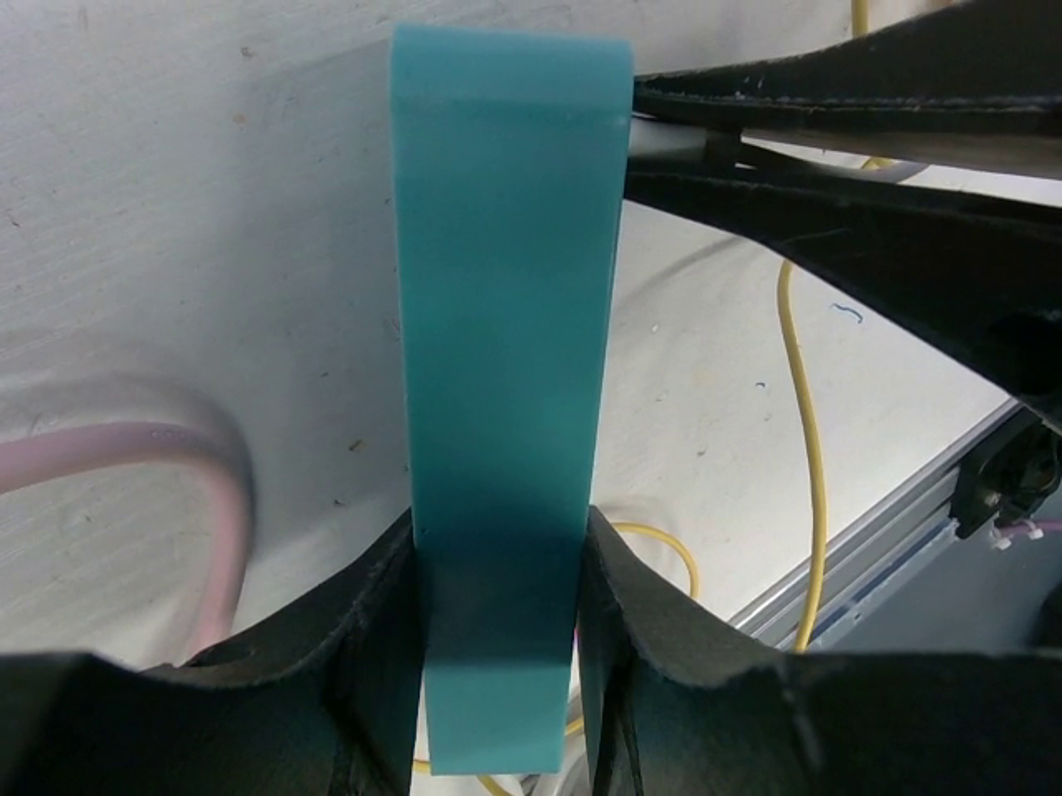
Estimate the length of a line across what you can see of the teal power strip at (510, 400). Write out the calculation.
True size ≈ 3.0 cm
Endpoints: (407, 400), (599, 400)
Size in pixels = 599 − 407 = 192 px
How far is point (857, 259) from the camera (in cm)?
8.1
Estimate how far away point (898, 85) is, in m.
0.074
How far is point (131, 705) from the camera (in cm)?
3.9
